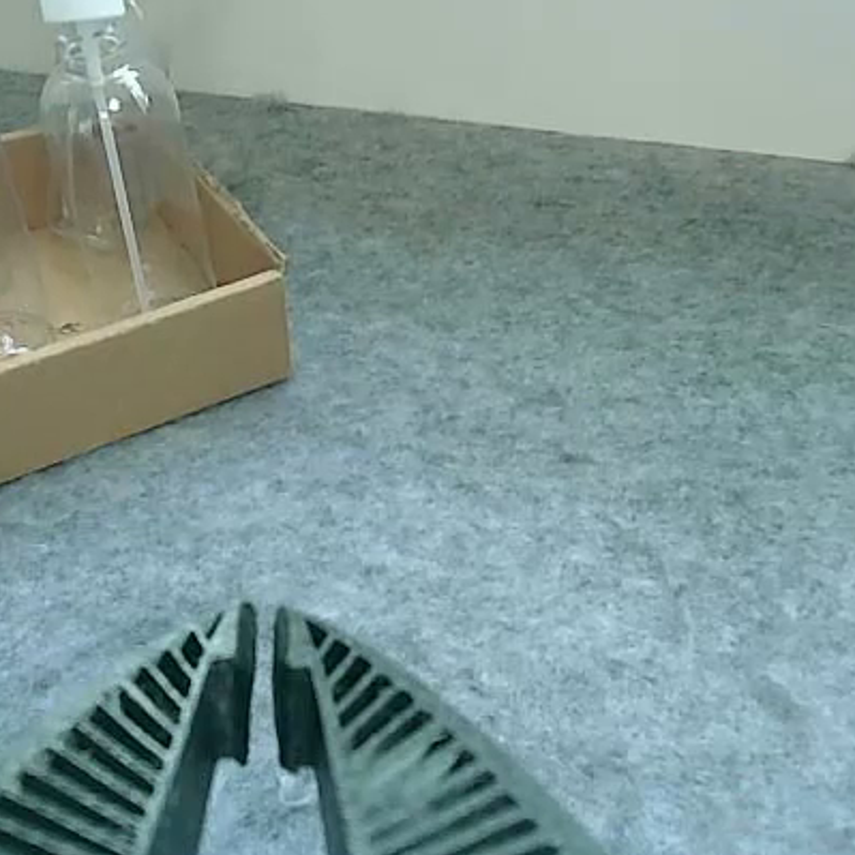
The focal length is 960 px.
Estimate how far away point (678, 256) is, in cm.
35.4
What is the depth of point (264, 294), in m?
0.289
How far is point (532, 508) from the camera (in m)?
0.268
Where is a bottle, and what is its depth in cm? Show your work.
Position in the image: (123, 178)
Endpoints: (42, 129), (177, 103)
Span in the image = sqrt((177 - 42)^2 + (129 - 103)^2) = 137 px
Actual span ≈ 4.1 cm
Distance = focal length * actual span / span in the image = 960 * 4.1 / 137 = 28.7 cm
